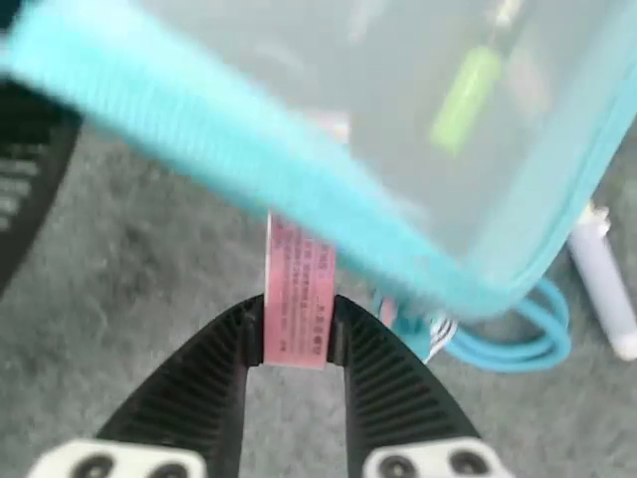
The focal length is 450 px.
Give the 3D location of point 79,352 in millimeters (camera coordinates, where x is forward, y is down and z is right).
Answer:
(197, 49, -109)

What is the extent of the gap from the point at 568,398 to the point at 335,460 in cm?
11.2

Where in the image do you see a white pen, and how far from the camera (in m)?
(600, 284), 0.185 m

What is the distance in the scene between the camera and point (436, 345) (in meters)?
0.192

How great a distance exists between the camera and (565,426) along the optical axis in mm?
212

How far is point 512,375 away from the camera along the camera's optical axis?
20.3 centimetres

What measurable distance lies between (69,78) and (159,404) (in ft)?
0.207

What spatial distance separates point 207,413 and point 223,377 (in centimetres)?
1.1

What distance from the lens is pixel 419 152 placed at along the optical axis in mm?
171

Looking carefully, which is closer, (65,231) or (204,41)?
(204,41)

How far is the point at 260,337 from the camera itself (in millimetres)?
121

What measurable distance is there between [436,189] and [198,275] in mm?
102

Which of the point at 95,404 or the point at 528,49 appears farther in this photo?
the point at 95,404

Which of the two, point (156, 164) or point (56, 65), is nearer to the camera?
point (56, 65)

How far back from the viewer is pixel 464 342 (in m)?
0.195

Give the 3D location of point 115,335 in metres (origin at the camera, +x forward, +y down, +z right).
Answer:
(0.195, 0.041, -0.091)

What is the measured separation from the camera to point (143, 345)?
0.196m

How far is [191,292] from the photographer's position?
7.42 inches
